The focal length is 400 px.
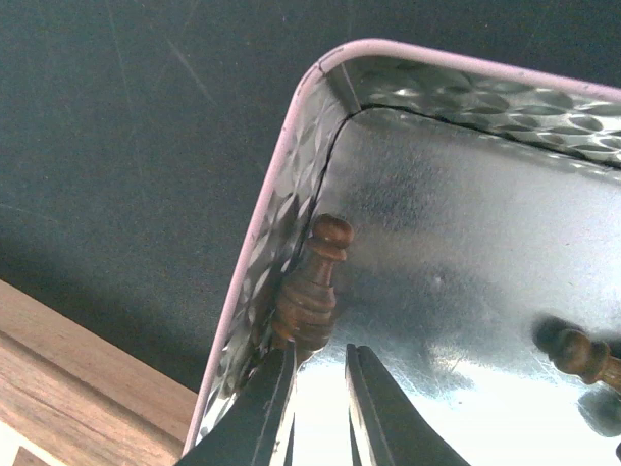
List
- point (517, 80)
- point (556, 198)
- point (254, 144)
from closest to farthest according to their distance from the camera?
point (517, 80) → point (556, 198) → point (254, 144)

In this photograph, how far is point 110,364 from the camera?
0.127m

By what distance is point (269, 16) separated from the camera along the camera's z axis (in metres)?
0.120

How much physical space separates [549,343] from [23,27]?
0.197m

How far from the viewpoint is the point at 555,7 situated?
10.3 centimetres

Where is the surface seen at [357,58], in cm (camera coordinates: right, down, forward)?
(0.8, -3.0, 6.9)

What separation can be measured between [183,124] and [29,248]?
0.075 meters

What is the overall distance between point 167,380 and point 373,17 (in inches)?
5.11

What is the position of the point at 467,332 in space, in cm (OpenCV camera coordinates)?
(4.4, 2.8, 11.1)

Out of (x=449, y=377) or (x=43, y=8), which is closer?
(x=449, y=377)

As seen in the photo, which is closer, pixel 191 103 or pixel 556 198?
pixel 556 198

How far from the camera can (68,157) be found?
0.452 ft

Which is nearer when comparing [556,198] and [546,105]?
[546,105]

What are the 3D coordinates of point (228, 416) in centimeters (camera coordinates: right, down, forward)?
(-1.3, 2.8, 6.1)

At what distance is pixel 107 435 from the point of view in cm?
11.2

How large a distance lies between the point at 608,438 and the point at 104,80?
18.4cm

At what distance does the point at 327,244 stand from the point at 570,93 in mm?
60

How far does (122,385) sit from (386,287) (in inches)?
3.34

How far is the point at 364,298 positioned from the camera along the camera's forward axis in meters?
0.116

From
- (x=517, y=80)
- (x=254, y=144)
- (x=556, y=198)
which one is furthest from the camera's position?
(x=254, y=144)

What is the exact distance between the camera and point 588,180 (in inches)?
3.92

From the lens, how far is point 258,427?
0.192ft

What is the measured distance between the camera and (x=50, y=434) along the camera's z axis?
0.116m
